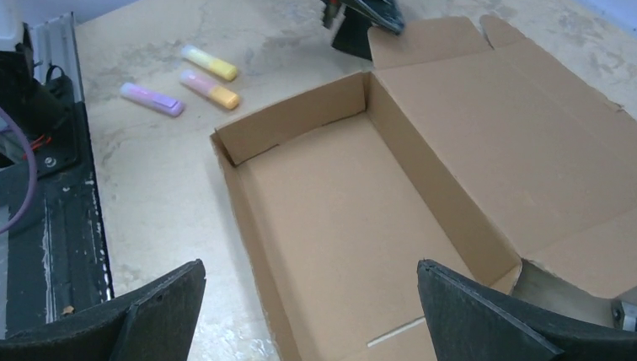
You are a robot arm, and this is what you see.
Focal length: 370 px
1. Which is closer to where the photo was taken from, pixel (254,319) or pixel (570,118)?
Pretty sure it's pixel (254,319).
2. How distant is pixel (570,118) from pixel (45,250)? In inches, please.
The distance is about 24.8 in.
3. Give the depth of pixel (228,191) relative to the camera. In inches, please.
15.1 in from the camera.
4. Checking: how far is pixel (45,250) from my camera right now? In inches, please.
It's roughly 16.6 in from the lens.
